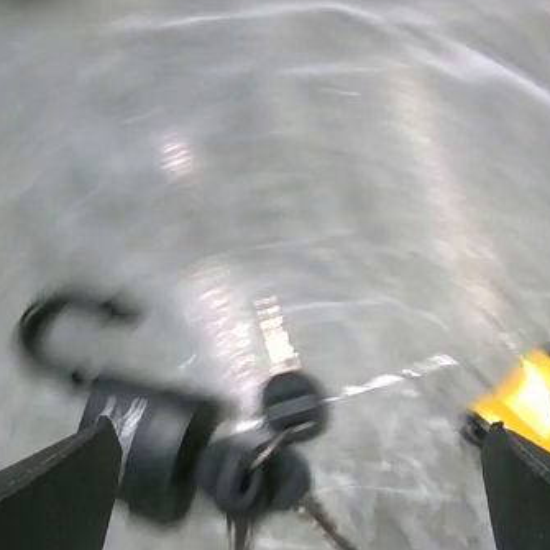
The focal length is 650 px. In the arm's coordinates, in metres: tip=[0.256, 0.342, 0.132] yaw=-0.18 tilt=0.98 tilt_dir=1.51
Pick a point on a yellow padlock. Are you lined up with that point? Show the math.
Yellow padlock: pixel (544, 404)
Going straight down, the gripper lands at: (363, 435)
Gap right in the image ~ 0.069 m
Gap up in the image ~ 0.012 m
Image right, in the arm's axes = (cos(yaw), sin(yaw)) = (cos(-0.18), sin(-0.18)) = (0.984, -0.179)
Image up, in the arm's axes = (-sin(yaw), cos(yaw)) = (0.179, 0.984)
Move = gap right * image right + gap up * image up = 0.069 * (0.984, -0.179) + 0.012 * (0.179, 0.984) = (0.070, -0.001) m
Target = tip + move = (0.256, 0.342) + (0.070, -0.001) = (0.326, 0.341) m
Length of the move = sqrt(0.070**2 + (-0.001)**2) = 0.070 m
Lined up (within 0.02 m)? 0.070 >= 0.02, so no
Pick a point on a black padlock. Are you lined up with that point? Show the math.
Black padlock: pixel (165, 424)
Going straight down, the gripper lands at: (363, 435)
Gap right in the image ~ -0.074 m
Gap up in the image ~ 0.005 m
Image right, in the arm's axes = (cos(yaw), sin(yaw)) = (cos(-0.18), sin(-0.18)) = (0.984, -0.179)
Image up, in the arm's axes = (-sin(yaw), cos(yaw)) = (0.179, 0.984)
Move = gap right * image right + gap up * image up = -0.074 * (0.984, -0.179) + 0.005 * (0.179, 0.984) = (-0.072, 0.018) m
Target = tip + move = (0.256, 0.342) + (-0.072, 0.018) = (0.184, 0.360) m
Length of the move = sqrt((-0.072)**2 + 0.018**2) = 0.074 m
Lined up (within 0.02 m)? 0.074 >= 0.02, so no
